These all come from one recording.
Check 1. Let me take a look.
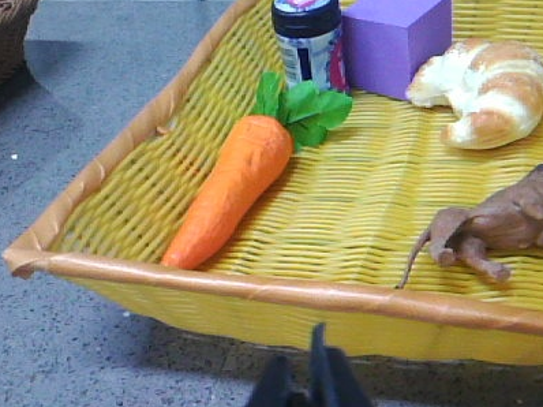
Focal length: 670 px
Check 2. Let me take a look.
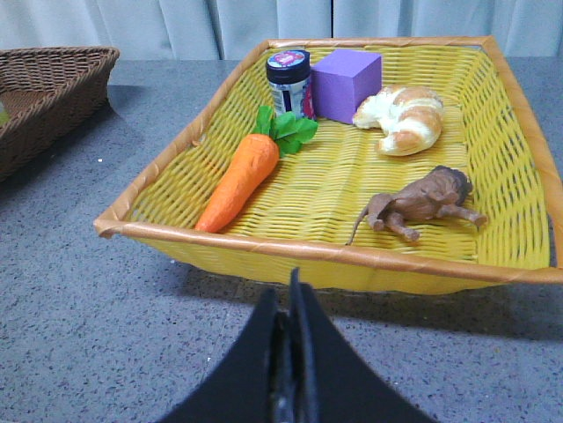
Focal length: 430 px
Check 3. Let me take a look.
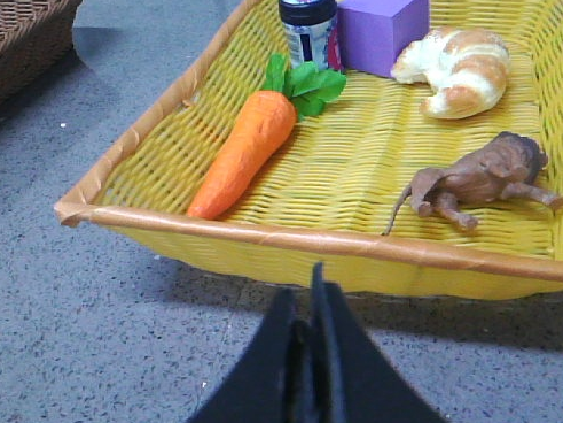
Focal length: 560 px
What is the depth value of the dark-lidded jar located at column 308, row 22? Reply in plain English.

The dark-lidded jar located at column 308, row 22 is at a depth of 446 millimeters.

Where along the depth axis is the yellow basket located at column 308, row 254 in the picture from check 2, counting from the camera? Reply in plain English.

The z-distance from the camera to the yellow basket located at column 308, row 254 in the picture from check 2 is 249 millimeters.

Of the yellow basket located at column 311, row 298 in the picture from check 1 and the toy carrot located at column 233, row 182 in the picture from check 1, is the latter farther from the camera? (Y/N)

Y

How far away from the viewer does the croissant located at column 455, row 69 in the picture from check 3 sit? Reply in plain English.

From where the picture was taken, the croissant located at column 455, row 69 in the picture from check 3 is about 422 millimeters away.

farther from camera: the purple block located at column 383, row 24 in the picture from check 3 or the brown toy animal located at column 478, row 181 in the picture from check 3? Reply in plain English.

In terms of distance to the camera, between the purple block located at column 383, row 24 in the picture from check 3 and the brown toy animal located at column 478, row 181 in the picture from check 3 the larger belongs to the purple block.

